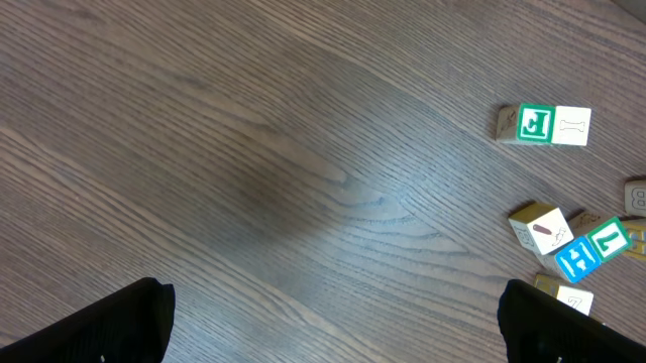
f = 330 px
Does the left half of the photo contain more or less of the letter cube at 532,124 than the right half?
less
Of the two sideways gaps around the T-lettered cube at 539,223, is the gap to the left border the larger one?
yes
